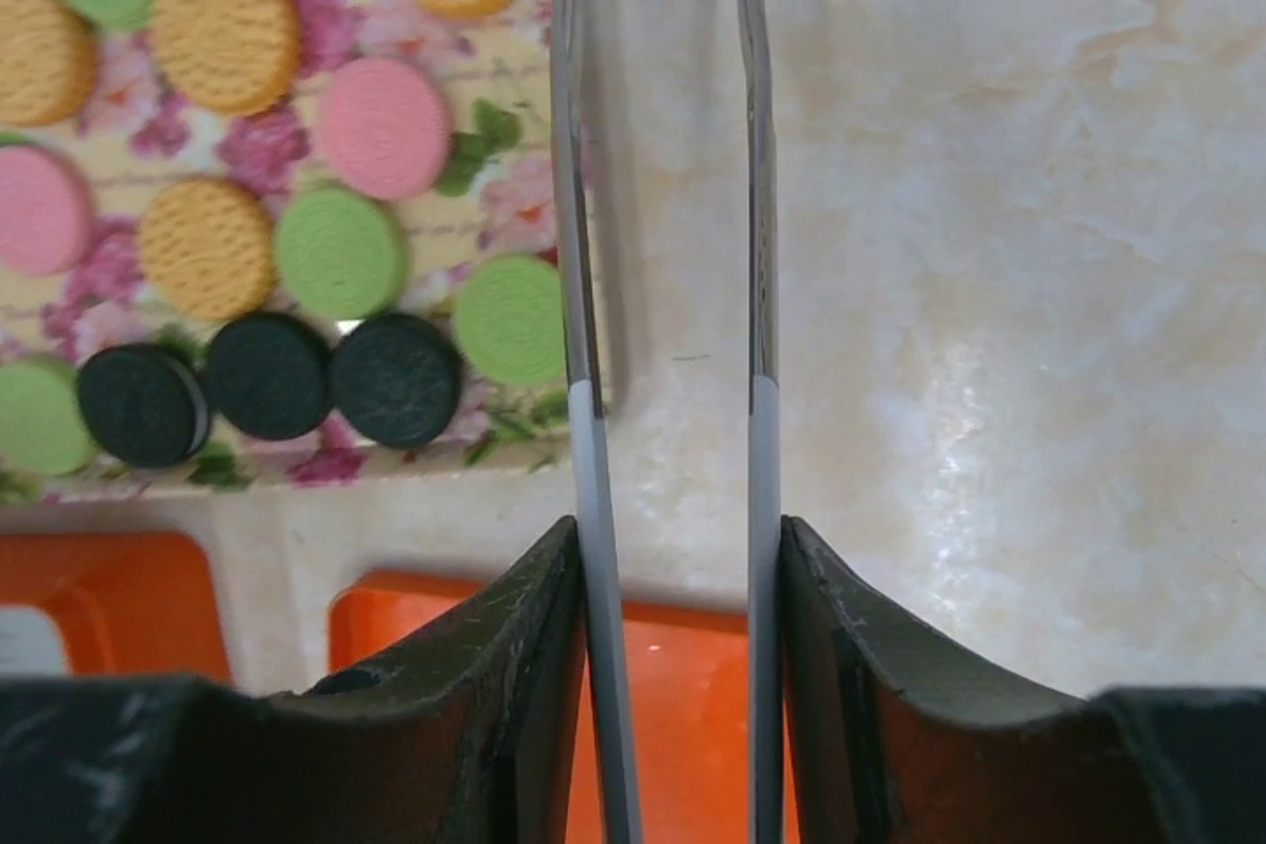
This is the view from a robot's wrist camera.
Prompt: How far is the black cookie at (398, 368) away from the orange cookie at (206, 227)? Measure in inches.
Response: 3.1 inches

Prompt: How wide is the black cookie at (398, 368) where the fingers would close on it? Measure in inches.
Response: 1.8 inches

